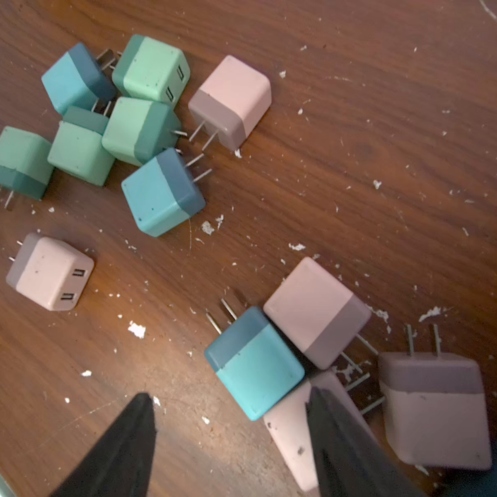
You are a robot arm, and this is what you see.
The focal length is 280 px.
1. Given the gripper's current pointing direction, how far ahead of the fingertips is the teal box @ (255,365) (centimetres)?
5.4 cm.
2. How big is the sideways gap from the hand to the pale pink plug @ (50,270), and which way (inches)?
Left: 5.1 in.
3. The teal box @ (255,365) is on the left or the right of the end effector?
Right.
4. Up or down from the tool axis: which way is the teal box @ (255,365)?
Down.
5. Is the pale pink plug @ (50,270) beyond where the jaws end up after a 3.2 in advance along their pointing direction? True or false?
True.
